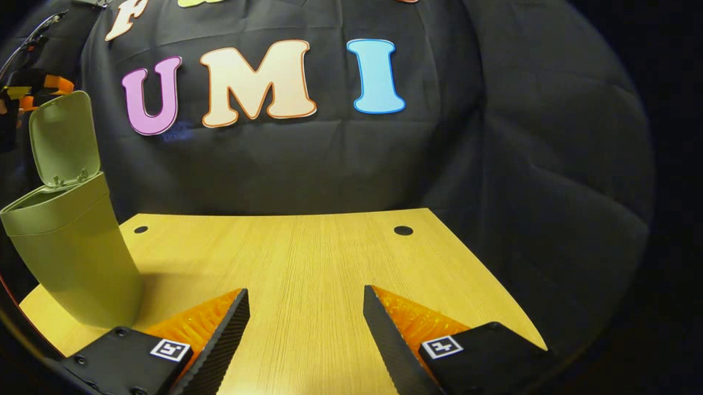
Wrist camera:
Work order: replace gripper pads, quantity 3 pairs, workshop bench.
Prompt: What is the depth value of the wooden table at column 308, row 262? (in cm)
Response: 51.0 cm

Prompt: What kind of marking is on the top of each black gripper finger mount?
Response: A black-and-white square marker

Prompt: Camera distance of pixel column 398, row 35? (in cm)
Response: 63.1 cm

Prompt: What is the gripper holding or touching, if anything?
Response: The gripper isn't holding anything.

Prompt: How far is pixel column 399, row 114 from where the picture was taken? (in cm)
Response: 71.6 cm

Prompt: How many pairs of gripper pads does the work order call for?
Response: The work order calls for 3 pairs of gripper pads.

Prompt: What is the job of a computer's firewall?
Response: A firewall monitors network traffic and blocks connections that aren't allowed.

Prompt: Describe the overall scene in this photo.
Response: Two black and orange gripper fingers reach over a light wooden tabletop, with a green bin with an open lid standing at the left. Behind the table hangs a dark cloth backdrop decorated with large colorful letters.

